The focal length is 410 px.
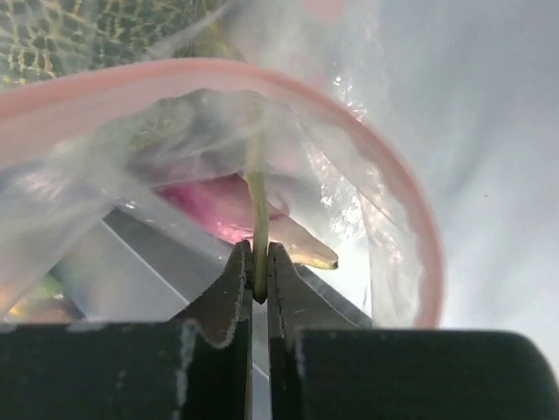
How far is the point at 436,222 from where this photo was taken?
19.9 centimetres

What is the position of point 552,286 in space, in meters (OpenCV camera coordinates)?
(0.119, 0.033, 0.180)

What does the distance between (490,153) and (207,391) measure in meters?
0.160

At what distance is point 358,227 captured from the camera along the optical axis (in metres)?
0.237

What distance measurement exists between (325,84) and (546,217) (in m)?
0.112

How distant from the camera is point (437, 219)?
198mm

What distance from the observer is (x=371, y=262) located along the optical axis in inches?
9.42

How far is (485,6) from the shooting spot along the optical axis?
0.469ft

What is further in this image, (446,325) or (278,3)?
(446,325)

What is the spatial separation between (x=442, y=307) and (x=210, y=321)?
176 mm

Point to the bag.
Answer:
(408, 199)

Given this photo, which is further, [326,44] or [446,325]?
[446,325]

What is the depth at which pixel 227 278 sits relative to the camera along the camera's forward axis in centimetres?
10.6

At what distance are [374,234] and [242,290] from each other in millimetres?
148

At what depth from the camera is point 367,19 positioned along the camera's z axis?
0.170m

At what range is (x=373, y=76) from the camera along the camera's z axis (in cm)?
18.1

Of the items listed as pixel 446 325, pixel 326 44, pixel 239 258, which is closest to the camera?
pixel 239 258

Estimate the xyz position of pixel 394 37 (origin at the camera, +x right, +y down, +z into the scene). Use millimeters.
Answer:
(47, -71, 167)
